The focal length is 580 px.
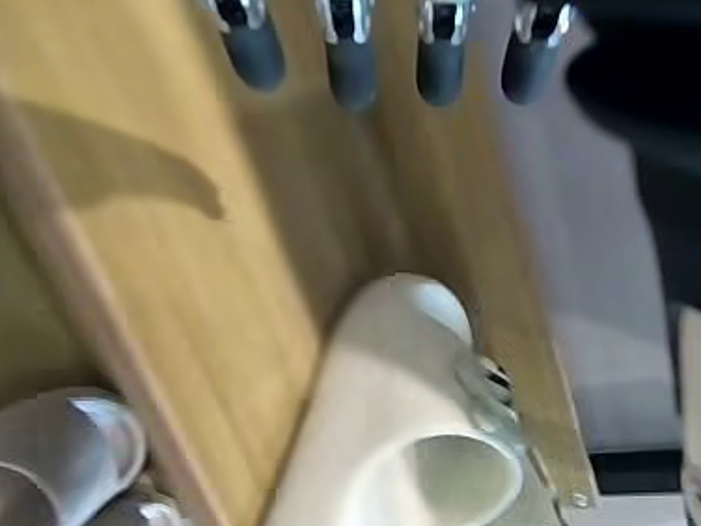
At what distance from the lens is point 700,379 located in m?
0.093

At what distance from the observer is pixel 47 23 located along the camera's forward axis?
0.165 m

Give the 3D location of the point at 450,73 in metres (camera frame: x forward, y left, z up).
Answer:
(0.162, -0.028, 0.053)

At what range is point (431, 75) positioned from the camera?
16.4 centimetres

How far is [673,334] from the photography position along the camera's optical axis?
9.5 cm

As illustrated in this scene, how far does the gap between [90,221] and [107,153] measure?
2.2cm

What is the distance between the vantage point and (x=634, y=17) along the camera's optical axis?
60 millimetres

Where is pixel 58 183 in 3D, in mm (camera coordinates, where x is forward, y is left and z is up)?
(158, 73, 20)

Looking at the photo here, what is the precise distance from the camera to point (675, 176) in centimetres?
7.3

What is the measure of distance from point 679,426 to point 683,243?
1.890ft

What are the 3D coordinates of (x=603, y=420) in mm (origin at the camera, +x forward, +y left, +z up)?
(570, -259, -162)

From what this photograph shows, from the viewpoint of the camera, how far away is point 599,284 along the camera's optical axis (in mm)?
522

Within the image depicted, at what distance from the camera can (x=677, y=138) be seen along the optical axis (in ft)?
0.211

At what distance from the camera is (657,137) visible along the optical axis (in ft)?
0.219
